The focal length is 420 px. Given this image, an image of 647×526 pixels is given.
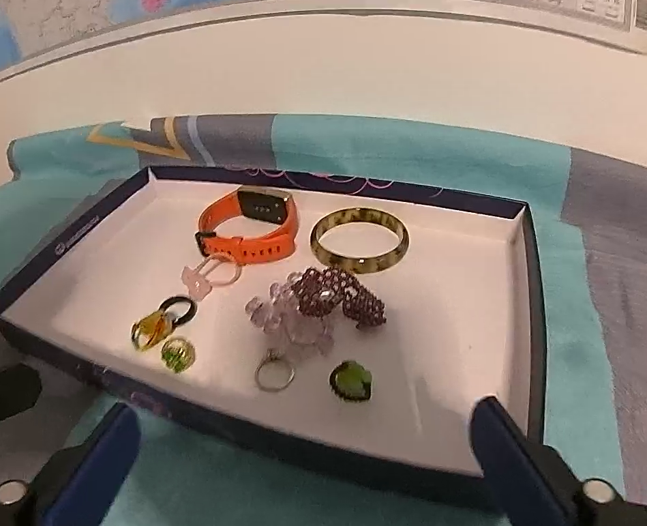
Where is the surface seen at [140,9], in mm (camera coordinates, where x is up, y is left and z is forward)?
(258, 178, 334)

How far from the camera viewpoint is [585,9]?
8.94 inches

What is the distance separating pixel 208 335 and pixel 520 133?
283mm

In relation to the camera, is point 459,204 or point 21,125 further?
point 21,125

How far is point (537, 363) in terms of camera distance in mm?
156

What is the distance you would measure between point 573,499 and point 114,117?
0.51 m

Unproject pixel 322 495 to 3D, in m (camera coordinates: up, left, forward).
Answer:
(-0.089, -0.001, 0.143)

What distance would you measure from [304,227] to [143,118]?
0.26 m

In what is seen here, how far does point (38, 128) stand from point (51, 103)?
0.06 meters

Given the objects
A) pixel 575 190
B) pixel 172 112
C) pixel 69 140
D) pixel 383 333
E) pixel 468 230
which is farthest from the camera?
pixel 69 140

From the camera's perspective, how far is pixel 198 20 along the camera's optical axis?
330 mm

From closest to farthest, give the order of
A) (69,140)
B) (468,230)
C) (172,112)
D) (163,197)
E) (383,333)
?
1. (383,333)
2. (468,230)
3. (163,197)
4. (172,112)
5. (69,140)

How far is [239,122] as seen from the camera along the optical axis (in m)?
0.37

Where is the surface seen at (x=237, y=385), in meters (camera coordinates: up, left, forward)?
(-0.057, 0.040, 0.187)

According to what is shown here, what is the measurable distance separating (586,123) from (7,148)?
2.508 feet

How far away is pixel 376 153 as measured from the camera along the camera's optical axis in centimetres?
33.8

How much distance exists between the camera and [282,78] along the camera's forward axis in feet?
1.13

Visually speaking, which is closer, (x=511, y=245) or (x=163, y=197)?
(x=511, y=245)

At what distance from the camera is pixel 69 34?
1.206 ft

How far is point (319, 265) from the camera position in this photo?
0.832ft

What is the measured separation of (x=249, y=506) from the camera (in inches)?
5.52

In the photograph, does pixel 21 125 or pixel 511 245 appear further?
pixel 21 125

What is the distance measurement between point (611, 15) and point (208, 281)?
0.35 metres
